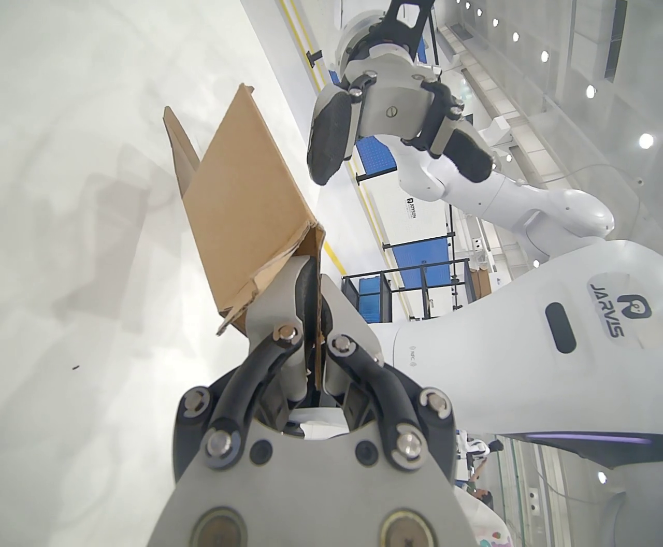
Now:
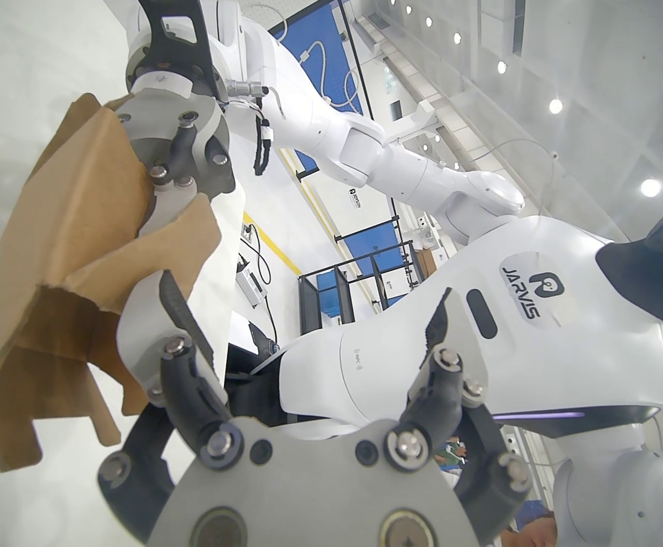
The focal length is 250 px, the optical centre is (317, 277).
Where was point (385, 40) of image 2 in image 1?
[466, 52]
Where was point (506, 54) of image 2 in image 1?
[597, 78]
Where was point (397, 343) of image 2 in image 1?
[458, 347]
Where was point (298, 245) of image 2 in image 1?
[346, 246]
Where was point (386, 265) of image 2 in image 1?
[432, 281]
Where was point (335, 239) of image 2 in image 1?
[383, 247]
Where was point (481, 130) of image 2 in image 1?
[560, 155]
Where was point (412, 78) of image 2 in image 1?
[490, 93]
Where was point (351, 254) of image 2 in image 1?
[397, 264]
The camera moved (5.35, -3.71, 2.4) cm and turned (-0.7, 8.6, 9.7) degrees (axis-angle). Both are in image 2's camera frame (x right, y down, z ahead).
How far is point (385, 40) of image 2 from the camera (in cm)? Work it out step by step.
Match in image 1: (466, 52)
Lens distortion: too large to triangulate
Estimated depth ~ 500.1 cm
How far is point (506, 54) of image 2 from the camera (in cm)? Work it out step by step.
Match in image 1: (597, 78)
Lens distortion: too large to triangulate
Estimated depth ~ 330.4 cm
